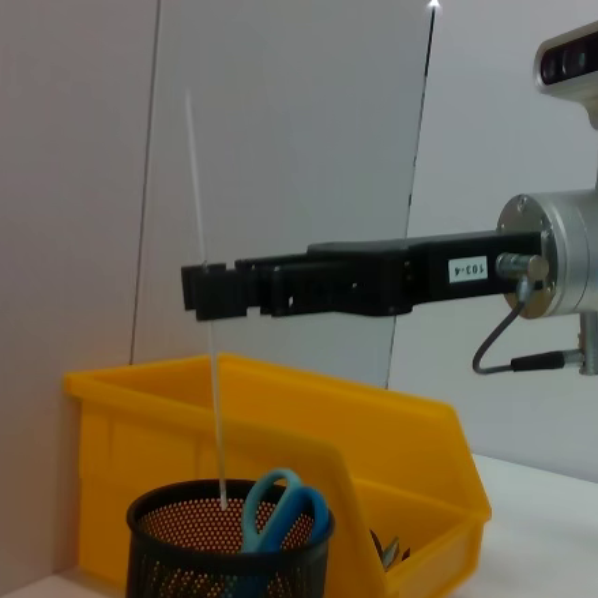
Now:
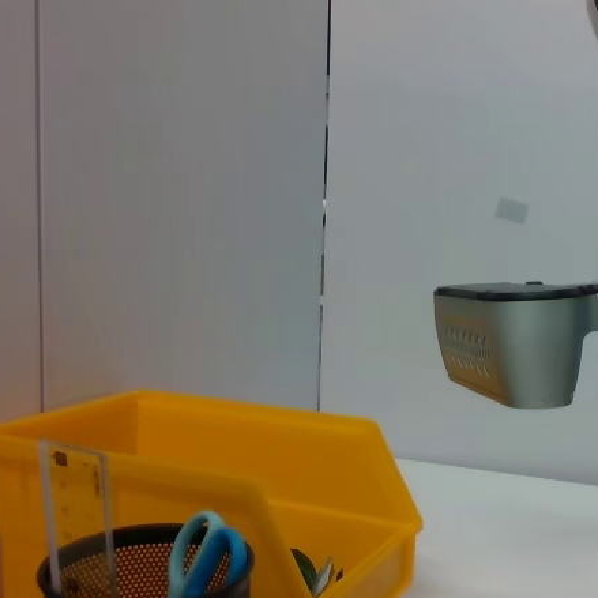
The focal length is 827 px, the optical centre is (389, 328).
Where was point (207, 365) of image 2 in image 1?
[287, 337]
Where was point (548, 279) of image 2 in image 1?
out of view
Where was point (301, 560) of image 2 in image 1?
[371, 533]
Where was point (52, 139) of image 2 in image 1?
[164, 99]
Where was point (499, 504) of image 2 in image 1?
[565, 507]
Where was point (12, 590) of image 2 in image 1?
[88, 533]
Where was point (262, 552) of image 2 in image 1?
[339, 517]
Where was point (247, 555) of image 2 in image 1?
[329, 516]
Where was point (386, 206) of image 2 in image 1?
[475, 196]
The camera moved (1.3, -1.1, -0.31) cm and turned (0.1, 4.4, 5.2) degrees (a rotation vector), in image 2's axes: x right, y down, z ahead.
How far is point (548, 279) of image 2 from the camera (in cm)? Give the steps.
Same point in image 1: out of view, so can't triangulate
Estimated depth: about 80.7 cm
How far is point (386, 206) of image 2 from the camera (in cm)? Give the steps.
Same point in image 1: (475, 196)
Lens distortion: small
With the camera's turn undone = (475, 196) rotated by (-0.1, -4.4, -5.2) degrees = (399, 194)
Disparity in x = 399 - 386 = 13 px
Pixels from centre = 399 - 389 = 10 px
Depth = (focal length * move right - pixels from centre * move ahead) / disparity = (827 * 1.3 - 10 * (-0.31)) / 13 = (1075.1 - (-3.1)) / 13 = 1078.2 / 13 = 82.9 cm
